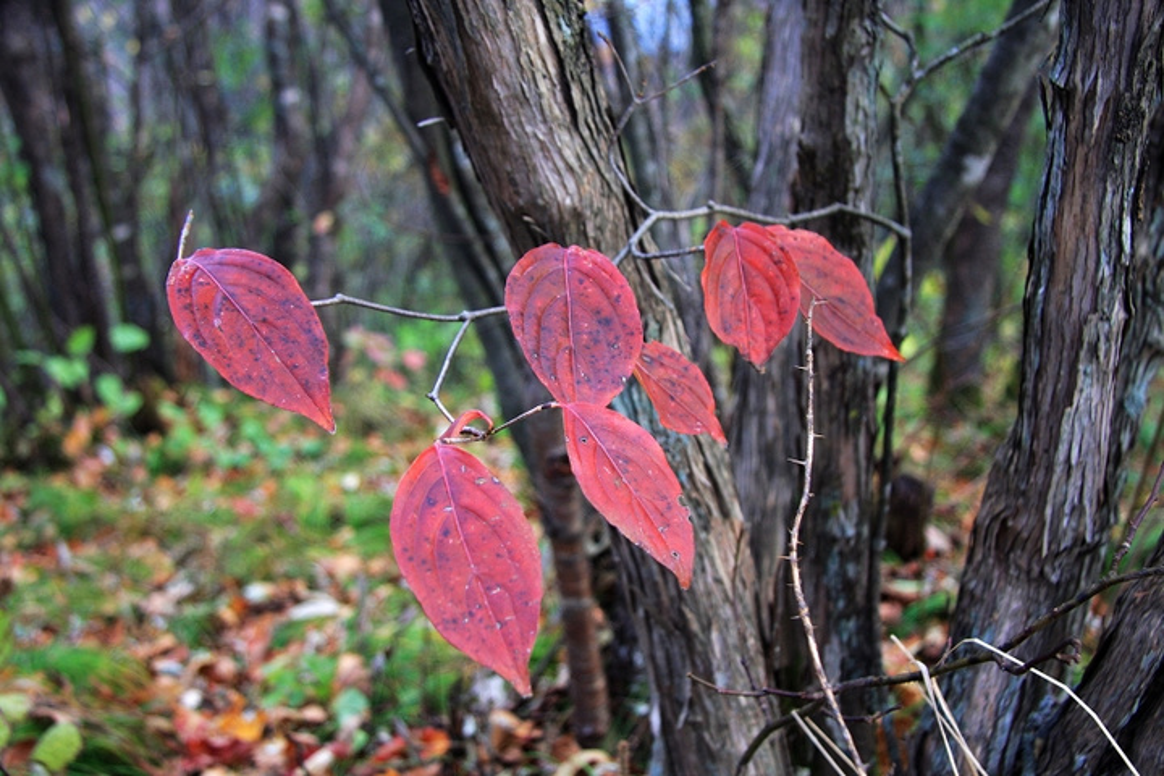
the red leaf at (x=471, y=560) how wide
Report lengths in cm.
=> 3.9cm.
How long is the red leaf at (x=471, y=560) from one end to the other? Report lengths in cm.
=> 7.7cm.
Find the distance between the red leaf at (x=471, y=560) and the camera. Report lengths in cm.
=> 28.2cm.
